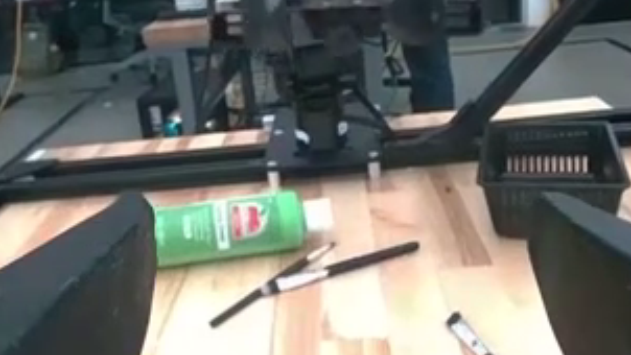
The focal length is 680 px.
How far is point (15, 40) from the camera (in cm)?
383.3
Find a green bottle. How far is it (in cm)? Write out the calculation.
Pixel: (218, 230)
Edge pixels: (239, 199), (246, 255)
Apparent size = sqrt((246 - 239)^2 + (255 - 199)^2) = 56 px
Physical size ≈ 4.6 cm
Distance from the camera = focal length * physical size / apparent size = 680 * 4.6 / 56 = 55.9 cm
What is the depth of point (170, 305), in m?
0.51
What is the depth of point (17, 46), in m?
3.83
